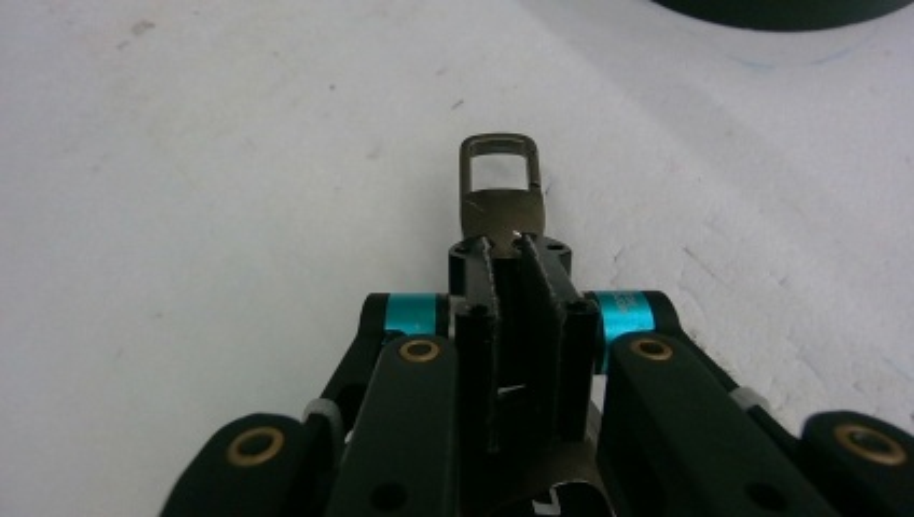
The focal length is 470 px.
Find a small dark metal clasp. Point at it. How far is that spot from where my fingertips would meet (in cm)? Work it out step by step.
Where the fingertips would meet: pixel (493, 285), depth ≈ 11.2 cm
Small dark metal clasp: pixel (503, 212), depth ≈ 11.0 cm
Forward = object depth - fingertip depth = 11.0 - 11.2 = -0.2 cm
Right of the fingertips ≈ 0.2 cm
Down from the fingertips ≈ -1.7 cm
Straight-line distance = √(forward² + right² + down²) = √((-0.2)² + 0.2² + (-1.7)²) = 1.7 cm
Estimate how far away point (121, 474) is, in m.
0.12
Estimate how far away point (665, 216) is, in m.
0.14
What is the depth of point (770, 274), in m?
0.13
